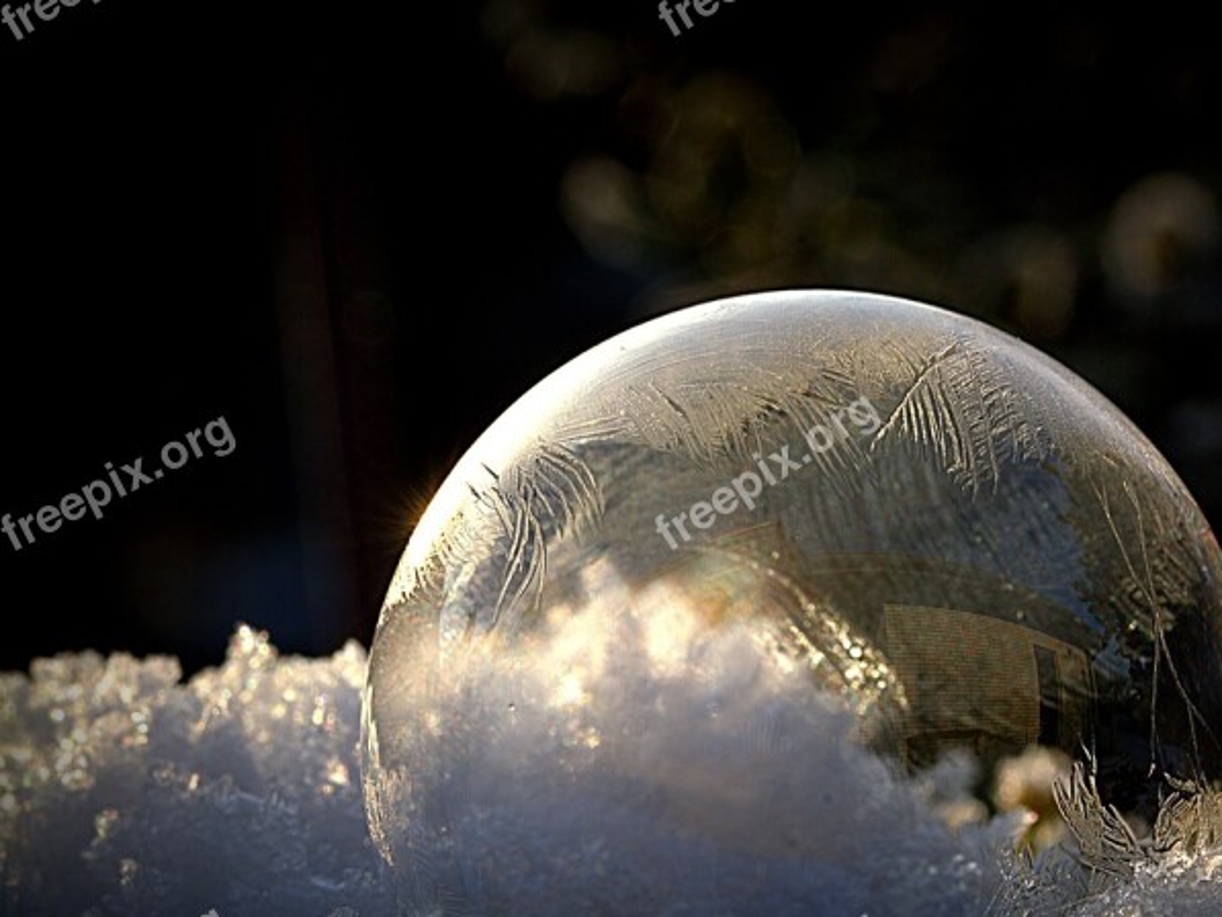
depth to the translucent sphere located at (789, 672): 20 cm
